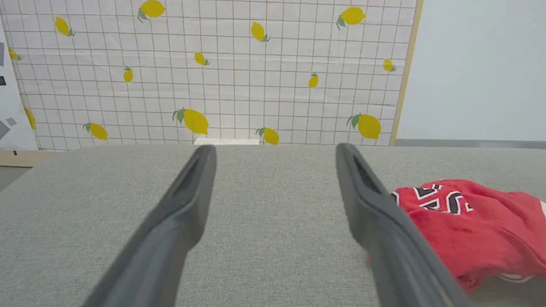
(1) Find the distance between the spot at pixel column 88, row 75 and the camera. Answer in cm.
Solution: 95.7 centimeters
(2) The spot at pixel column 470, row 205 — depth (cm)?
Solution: 31.2 centimeters
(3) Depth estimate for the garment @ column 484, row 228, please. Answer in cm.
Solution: 25.6 centimeters
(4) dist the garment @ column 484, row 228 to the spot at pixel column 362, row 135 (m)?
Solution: 0.856 meters
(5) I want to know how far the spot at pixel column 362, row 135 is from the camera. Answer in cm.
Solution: 109.0 centimeters
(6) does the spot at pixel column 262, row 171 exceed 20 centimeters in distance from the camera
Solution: Yes
